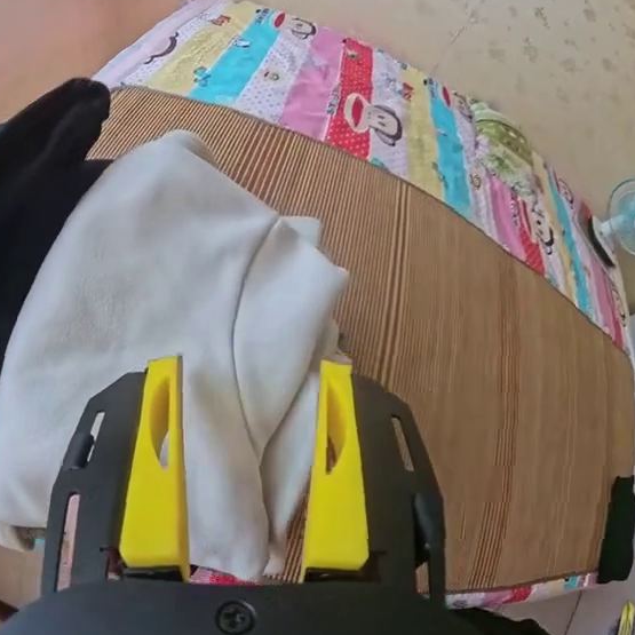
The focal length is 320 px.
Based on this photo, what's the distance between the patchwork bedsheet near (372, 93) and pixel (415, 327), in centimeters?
My estimate is 81.5 cm.
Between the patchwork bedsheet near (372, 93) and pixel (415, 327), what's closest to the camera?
Should be pixel (415, 327).
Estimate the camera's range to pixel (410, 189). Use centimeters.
83.4 cm, roughly.
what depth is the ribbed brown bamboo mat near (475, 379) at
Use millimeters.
717 mm.
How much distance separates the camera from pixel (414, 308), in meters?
0.703 m, roughly.
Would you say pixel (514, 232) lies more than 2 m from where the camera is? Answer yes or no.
no
